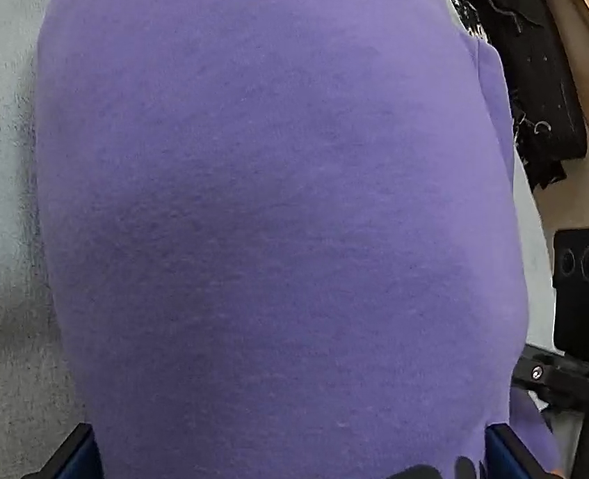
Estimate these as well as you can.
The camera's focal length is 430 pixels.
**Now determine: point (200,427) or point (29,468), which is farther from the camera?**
point (29,468)

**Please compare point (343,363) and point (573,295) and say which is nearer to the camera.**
point (343,363)

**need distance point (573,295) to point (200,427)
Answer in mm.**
234 mm

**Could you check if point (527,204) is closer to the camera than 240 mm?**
no

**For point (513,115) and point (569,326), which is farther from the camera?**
point (513,115)

